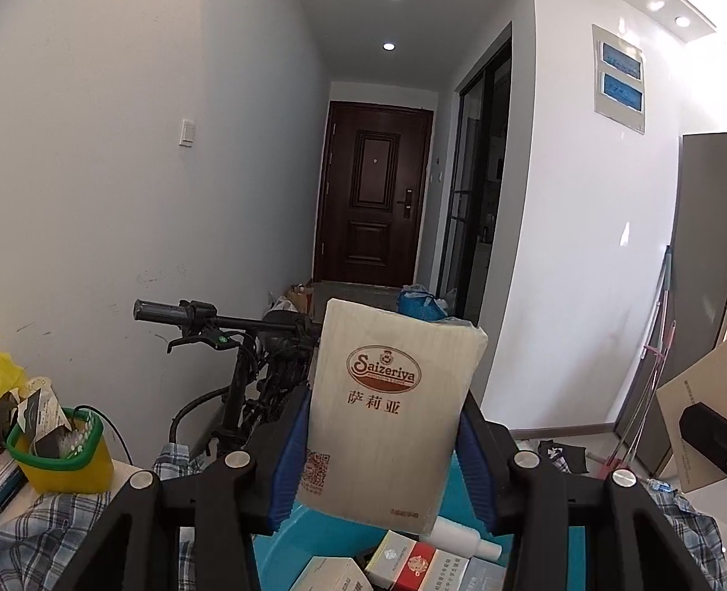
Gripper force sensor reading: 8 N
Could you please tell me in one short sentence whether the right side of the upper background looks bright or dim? The upper right of the background looks very bright.
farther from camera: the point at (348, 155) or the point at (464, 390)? the point at (348, 155)
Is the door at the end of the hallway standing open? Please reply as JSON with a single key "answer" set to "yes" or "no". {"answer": "no"}
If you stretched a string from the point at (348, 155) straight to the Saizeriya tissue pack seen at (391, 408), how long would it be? 4.039 m
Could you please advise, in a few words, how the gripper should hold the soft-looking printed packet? Gently, without squeezing too hard
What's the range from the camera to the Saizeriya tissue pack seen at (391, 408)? 0.102 m
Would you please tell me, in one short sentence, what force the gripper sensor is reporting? The gripper force sensor is reporting 8 N.
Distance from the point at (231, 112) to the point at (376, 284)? 3.091 m
